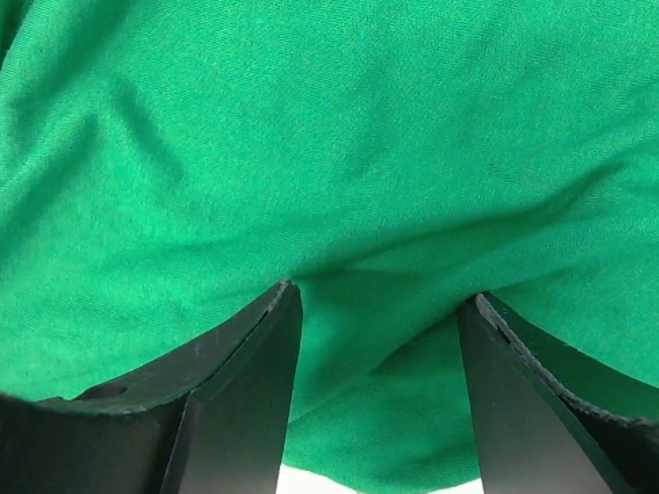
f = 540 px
Between the point at (x=325, y=46) and the point at (x=167, y=263), what's closest to the camera?
Answer:
The closer one is the point at (x=325, y=46).
Between the point at (x=640, y=65) and the point at (x=37, y=470), what's closest to the camera?
Answer:
The closer one is the point at (x=37, y=470).
Between the point at (x=439, y=69) and the point at (x=398, y=344), what's closest to the camera?
Answer:
The closer one is the point at (x=439, y=69).
